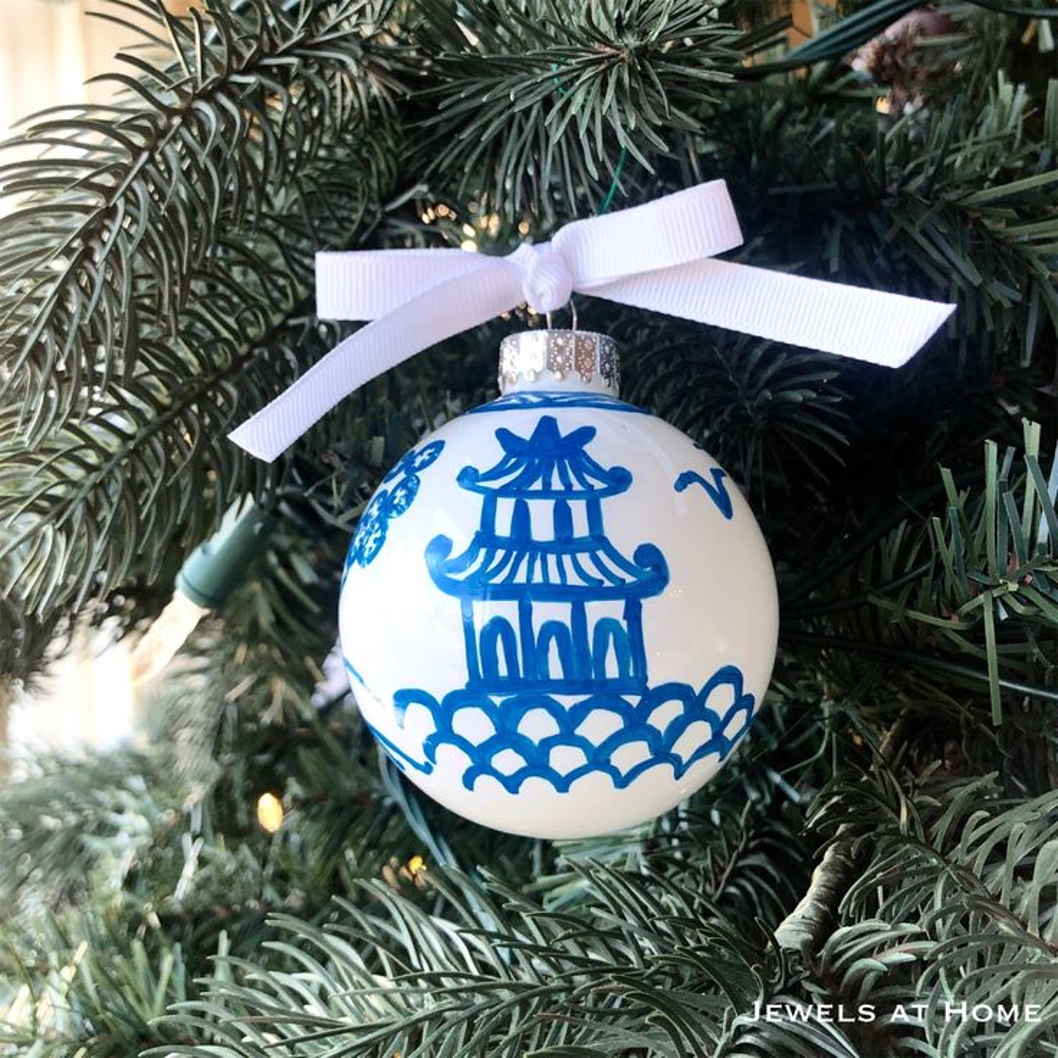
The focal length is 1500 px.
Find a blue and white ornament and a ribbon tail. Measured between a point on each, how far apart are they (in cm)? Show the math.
Blue and white ornament: pixel (557, 603), depth: about 25.2 cm
Ribbon tail: pixel (787, 309), depth: about 27.4 cm
Difference across the image: about 6.7 cm
Depth difference = 27.4 - 25.2 = 2.2 cm
Straight-line distance = sqrt(difference across the image^2 + depth difference^2) = sqrt(6.7^2 + 2.2^2) = 7.1 cm
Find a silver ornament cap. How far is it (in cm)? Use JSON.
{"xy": [559, 361], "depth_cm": 28.3}
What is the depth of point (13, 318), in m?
0.27
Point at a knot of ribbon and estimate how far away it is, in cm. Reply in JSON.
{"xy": [587, 266], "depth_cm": 28.4}
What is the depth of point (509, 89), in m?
0.28
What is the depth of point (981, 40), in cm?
34.1
